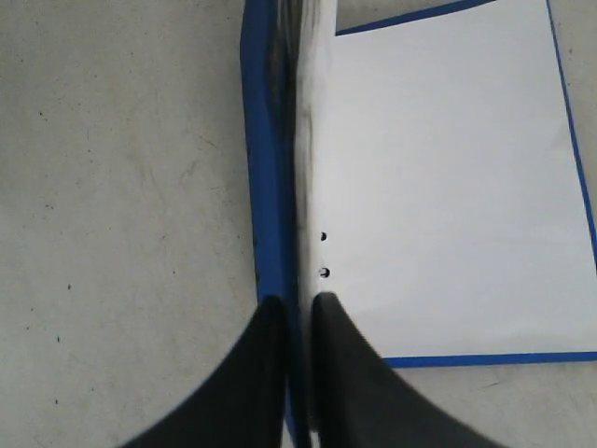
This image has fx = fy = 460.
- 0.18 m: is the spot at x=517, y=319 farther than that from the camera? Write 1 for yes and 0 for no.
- 1
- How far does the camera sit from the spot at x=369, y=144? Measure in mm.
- 262 mm
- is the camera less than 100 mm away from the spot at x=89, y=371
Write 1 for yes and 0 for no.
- 0
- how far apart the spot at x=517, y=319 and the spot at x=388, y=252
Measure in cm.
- 6.9 cm
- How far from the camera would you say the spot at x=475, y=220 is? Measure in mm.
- 239 mm
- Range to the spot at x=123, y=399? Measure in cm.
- 28.6 cm
